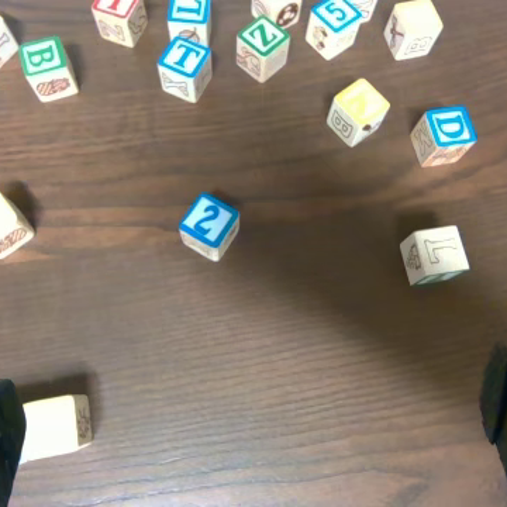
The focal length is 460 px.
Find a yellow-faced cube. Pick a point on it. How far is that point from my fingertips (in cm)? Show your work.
Where the fingertips would meet: pixel (246, 419), depth ≈ 9.5 cm
Yellow-faced cube: pixel (359, 107), depth ≈ 32.4 cm
Ahead = object depth − fingertip depth = 32.4 − 9.5 = 22.9 cm
Right of the fingertips ≈ 8.0 cm
Down from the fingertips ≈ -13.7 cm
Straight-line distance = √(ahead² + right² + down²) = √(22.9² + 8.0² + (-13.7)²) = 27.9 cm
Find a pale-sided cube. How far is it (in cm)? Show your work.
Pixel: (431, 248)
Edges: (404, 262), (462, 248)
Size in the image = √((462 − 404)² + (262 − 248)²) = 60 px
Actual size ≈ 3.8 cm
Depth = focal length × actual size / size in the image = 460 × 3.8 / 60 = 29.1 cm
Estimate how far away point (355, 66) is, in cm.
37.1
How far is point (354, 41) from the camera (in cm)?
37.9
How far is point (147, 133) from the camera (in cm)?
34.6
